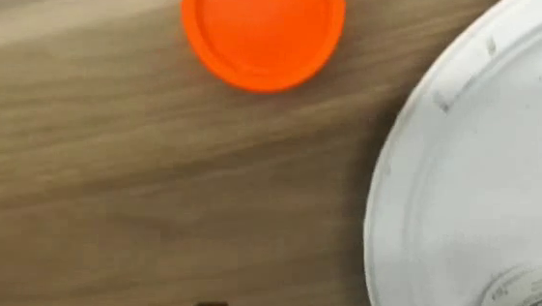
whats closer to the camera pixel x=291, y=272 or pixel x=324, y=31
Pixel x=324, y=31, it seems.
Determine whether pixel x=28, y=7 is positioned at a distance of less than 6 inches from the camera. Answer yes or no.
No
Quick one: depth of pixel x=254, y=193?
Approximately 11.7 inches.
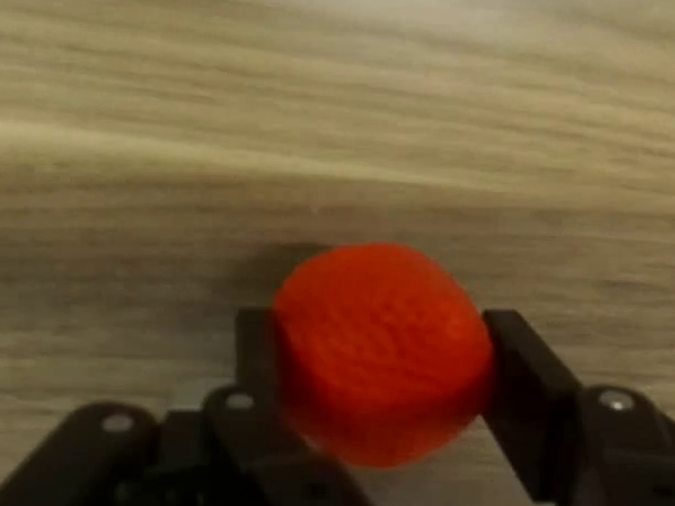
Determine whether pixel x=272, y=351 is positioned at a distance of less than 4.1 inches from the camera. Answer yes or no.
No
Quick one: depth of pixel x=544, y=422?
Approximately 5.5 inches.
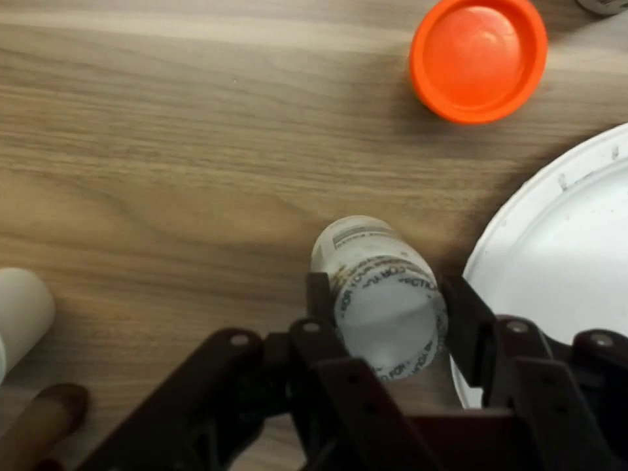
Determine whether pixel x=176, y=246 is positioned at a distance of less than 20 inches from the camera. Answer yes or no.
Yes
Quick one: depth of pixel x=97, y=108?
Approximately 9.7 inches.
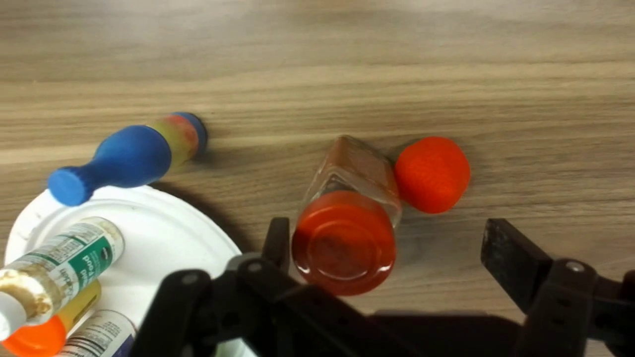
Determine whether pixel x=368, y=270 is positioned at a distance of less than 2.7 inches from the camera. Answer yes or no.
No
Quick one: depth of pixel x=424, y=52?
Approximately 8.6 inches.
